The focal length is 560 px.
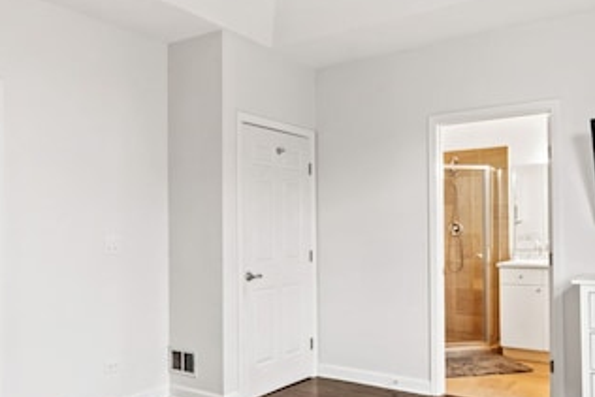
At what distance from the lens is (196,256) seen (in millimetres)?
3919

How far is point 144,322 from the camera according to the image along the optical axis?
3.91m

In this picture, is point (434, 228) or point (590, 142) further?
point (434, 228)

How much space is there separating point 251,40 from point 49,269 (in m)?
2.00

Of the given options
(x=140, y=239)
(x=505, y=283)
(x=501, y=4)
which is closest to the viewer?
(x=501, y=4)

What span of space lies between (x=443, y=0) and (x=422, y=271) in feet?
6.02

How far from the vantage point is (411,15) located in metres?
3.49

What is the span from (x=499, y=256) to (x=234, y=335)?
3.04 meters

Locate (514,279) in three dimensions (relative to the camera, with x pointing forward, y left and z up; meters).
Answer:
(5.01, -2.02, -0.75)

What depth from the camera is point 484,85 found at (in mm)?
3776

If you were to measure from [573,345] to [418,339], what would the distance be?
1064 millimetres

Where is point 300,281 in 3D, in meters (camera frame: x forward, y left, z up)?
(4.43, -0.04, -0.66)

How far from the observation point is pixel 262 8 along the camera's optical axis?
400 centimetres

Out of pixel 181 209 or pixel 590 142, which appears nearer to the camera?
pixel 590 142

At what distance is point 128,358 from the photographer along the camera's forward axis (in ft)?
12.5

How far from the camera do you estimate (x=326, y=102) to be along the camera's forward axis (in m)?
4.59

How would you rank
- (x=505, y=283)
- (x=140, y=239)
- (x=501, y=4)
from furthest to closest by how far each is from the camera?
1. (x=505, y=283)
2. (x=140, y=239)
3. (x=501, y=4)

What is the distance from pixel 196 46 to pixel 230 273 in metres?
1.59

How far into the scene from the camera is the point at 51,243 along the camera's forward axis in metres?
3.43

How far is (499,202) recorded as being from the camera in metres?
5.63

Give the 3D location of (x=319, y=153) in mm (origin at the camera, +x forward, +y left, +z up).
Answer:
(4611, -192, 362)

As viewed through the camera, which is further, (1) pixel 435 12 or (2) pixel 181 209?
(2) pixel 181 209

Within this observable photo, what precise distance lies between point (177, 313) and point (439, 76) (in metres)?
2.50
